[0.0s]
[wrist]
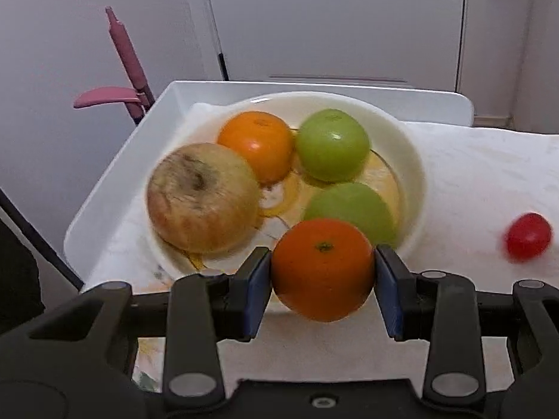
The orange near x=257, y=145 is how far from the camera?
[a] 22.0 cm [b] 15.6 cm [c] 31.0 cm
[c] 31.0 cm
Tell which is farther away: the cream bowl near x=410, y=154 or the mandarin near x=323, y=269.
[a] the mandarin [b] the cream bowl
[b] the cream bowl
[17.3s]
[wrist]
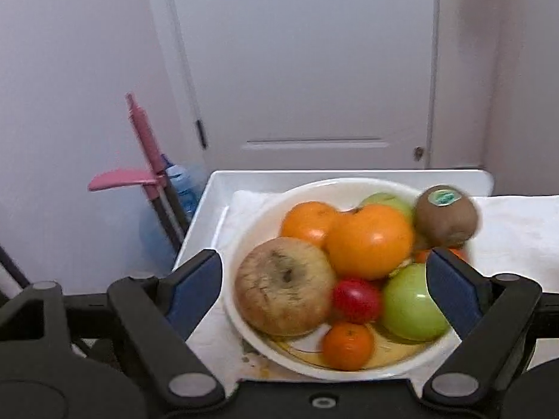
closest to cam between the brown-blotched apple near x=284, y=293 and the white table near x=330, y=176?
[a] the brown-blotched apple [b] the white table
[a] the brown-blotched apple
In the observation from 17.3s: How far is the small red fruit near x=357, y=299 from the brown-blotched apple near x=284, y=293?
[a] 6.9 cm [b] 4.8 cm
[b] 4.8 cm
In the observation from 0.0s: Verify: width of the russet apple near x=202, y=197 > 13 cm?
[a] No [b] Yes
[a] No
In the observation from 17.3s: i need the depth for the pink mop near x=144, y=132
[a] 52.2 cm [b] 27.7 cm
[a] 52.2 cm
